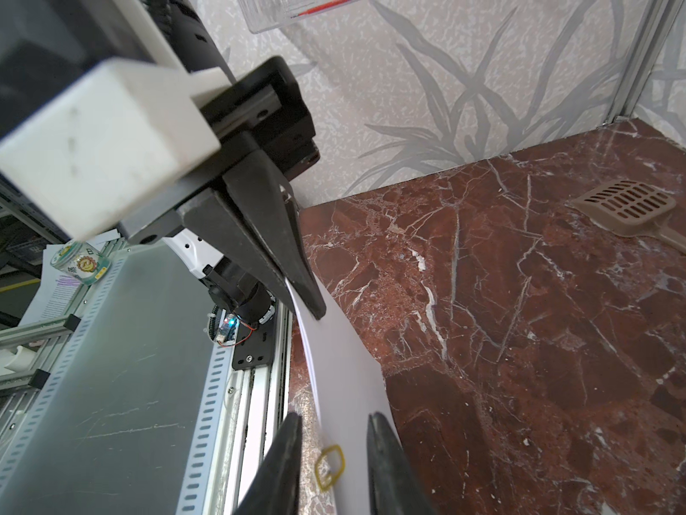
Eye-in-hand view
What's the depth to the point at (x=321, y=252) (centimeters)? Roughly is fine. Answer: 58 centimeters
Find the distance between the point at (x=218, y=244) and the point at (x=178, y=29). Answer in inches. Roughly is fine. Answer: 4 inches
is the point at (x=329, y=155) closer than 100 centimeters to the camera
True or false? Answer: true
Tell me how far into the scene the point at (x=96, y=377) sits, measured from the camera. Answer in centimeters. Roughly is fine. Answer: 53 centimeters
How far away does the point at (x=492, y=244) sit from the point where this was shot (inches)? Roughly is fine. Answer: 19 inches
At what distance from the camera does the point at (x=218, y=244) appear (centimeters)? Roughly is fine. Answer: 13 centimeters
